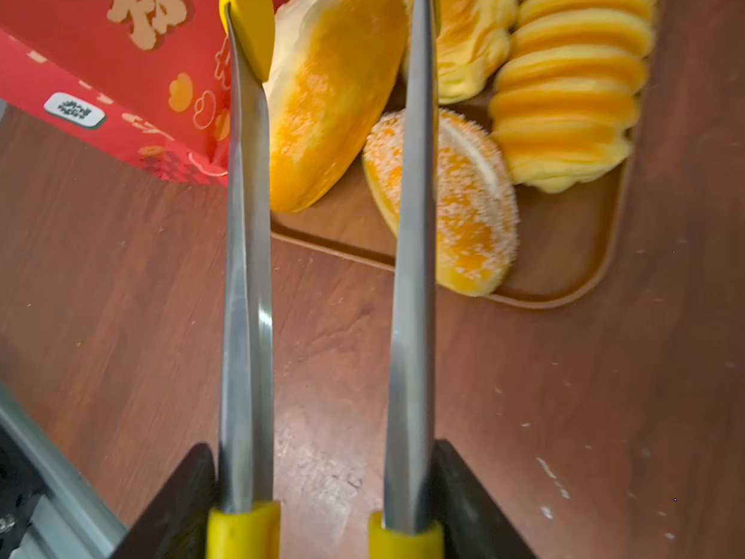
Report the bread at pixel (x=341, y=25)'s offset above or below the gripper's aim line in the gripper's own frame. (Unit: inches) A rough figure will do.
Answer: 3 in up
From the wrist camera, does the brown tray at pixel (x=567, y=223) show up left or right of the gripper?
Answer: Right
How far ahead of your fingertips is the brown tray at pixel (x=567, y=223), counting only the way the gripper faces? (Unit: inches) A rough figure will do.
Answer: 5 in
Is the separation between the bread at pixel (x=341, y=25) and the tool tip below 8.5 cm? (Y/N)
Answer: N
